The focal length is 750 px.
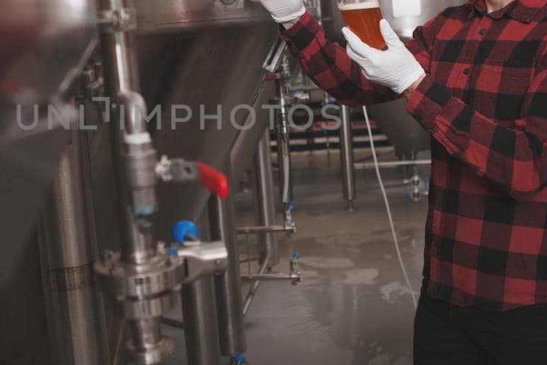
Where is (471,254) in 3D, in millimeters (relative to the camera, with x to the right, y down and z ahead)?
(336, 120, 1367)

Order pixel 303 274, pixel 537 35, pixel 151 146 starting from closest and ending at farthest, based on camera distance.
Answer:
pixel 151 146
pixel 537 35
pixel 303 274

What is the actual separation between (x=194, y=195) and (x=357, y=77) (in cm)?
45

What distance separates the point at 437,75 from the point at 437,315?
44 centimetres

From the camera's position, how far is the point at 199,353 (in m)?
2.17

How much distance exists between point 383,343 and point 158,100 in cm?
164

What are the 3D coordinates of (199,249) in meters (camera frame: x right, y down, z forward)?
(-0.08, 0.07, 0.75)

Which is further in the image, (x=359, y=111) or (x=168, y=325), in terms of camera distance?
(x=359, y=111)

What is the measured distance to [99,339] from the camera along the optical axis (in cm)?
109

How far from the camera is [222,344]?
2.51 m

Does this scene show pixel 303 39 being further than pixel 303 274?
No

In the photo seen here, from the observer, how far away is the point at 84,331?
107cm

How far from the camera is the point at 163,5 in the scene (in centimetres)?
116

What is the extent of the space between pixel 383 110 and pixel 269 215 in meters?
1.29

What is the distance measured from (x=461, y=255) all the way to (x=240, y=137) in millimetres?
1153

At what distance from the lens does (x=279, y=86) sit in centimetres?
283

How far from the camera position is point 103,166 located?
128 centimetres

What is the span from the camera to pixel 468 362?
1440 mm

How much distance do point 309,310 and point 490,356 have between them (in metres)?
1.65

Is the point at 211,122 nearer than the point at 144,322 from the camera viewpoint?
No

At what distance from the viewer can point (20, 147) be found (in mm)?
435

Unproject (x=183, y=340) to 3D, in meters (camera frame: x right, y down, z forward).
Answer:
(-0.34, 0.59, 2.84)

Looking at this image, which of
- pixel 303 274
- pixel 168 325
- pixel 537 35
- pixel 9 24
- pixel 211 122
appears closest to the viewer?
pixel 9 24
